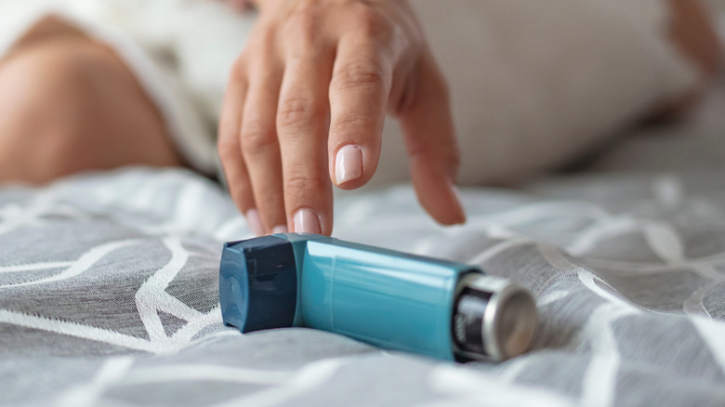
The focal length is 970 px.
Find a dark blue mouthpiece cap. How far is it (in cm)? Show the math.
Pixel: (258, 283)
Endpoints: (257, 330), (261, 237)
Span in pixels = √((261 − 257)² + (330 − 237)²) = 93 px
Actual span ≈ 2.5 cm
Depth = focal length × actual span / span in pixels = 970 × 2.5 / 93 = 26.1 cm
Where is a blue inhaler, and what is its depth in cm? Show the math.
Pixel: (373, 297)
Endpoints: (219, 269), (534, 325)
Span in pixels = √((534 − 219)² + (325 − 269)²) = 320 px
Actual span ≈ 8.2 cm
Depth = focal length × actual span / span in pixels = 970 × 8.2 / 320 = 24.9 cm
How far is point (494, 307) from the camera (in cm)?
22.9
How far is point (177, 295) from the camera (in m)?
0.280
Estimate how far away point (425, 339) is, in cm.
24.1
